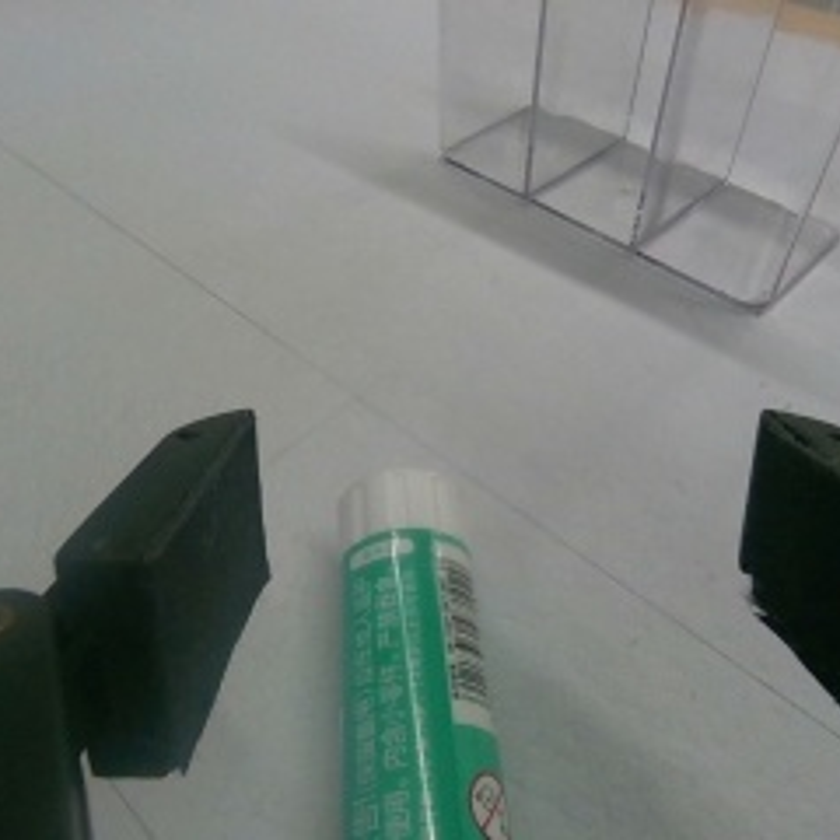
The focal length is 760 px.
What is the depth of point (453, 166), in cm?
26.9
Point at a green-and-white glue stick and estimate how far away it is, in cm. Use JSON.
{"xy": [425, 778], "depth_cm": 10.9}
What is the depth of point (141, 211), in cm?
25.1
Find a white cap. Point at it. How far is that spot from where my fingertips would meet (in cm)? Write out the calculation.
Where the fingertips would meet: pixel (496, 463), depth ≈ 11.2 cm
White cap: pixel (404, 498), depth ≈ 14.3 cm
Forward = object depth − fingertip depth = 14.3 − 11.2 = 3.1 cm
Right of the fingertips ≈ -1.5 cm
Down from the fingertips ≈ 0.8 cm
Straight-line distance = √(forward² + right² + down²) = √(3.1² + (-1.5)² + 0.8²) = 3.5 cm
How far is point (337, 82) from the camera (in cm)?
31.3
